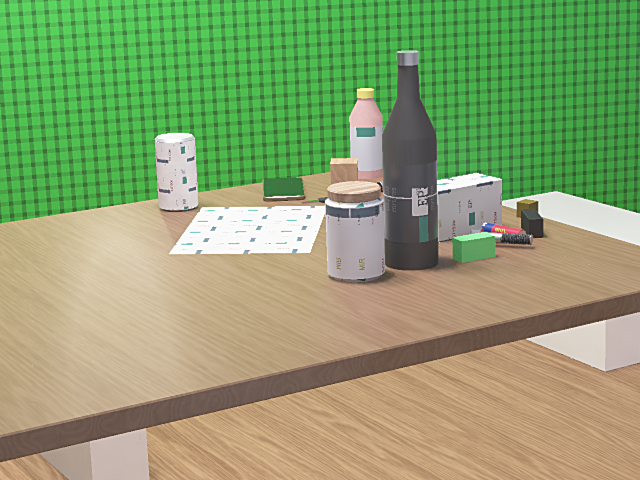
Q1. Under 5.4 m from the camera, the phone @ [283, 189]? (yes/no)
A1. yes

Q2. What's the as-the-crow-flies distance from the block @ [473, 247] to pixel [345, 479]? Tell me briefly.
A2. approx 1.56 m

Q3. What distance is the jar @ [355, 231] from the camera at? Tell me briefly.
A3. It's roughly 2.07 m from the lens.

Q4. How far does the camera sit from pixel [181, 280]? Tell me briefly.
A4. It's 2.13 m away.

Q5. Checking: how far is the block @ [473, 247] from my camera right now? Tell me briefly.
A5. I'd say 2.18 m.

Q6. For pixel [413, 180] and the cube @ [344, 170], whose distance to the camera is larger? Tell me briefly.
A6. I'd go with the cube @ [344, 170].

